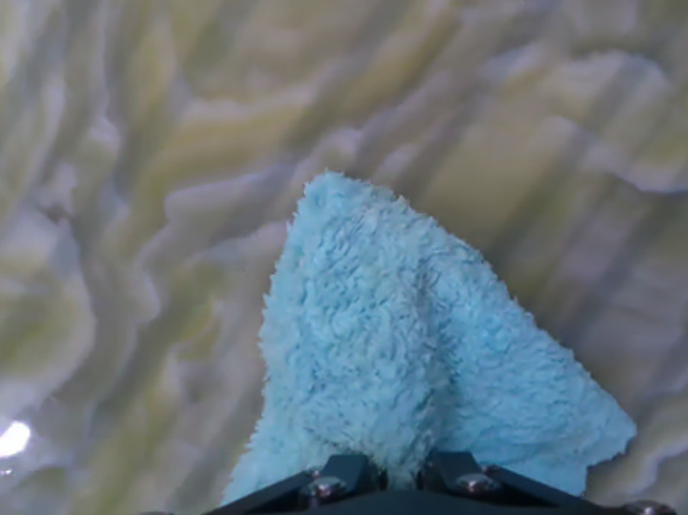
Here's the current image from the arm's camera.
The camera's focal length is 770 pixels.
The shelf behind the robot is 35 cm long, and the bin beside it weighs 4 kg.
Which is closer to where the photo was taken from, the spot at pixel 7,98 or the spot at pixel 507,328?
The spot at pixel 507,328
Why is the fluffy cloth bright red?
It isn't red; it's light blue.
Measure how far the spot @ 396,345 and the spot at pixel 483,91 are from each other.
Approximately 11.5 centimetres
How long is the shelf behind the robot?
35 cm
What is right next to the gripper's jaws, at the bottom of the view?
A fluffy blue cloth
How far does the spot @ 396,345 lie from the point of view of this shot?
Approximately 17.9 centimetres
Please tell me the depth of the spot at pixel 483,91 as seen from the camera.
Approximately 25.7 centimetres
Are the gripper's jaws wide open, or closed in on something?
Closed in on something
